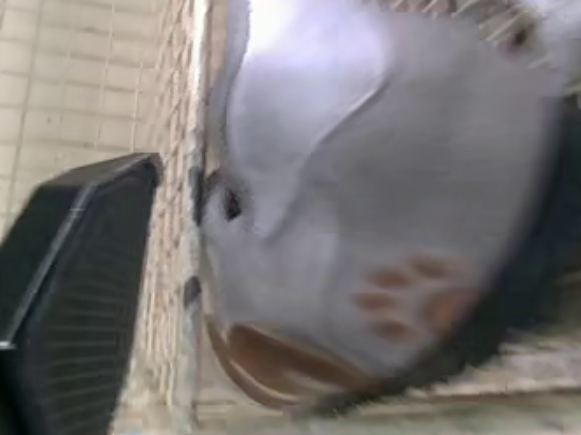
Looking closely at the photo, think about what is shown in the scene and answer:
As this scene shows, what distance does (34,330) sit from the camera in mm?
67

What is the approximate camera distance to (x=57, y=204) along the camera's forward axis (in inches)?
3.10

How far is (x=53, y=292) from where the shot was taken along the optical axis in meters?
0.070

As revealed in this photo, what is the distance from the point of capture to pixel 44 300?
0.069m

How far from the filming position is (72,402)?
75 millimetres

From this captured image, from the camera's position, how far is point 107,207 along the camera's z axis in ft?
0.274
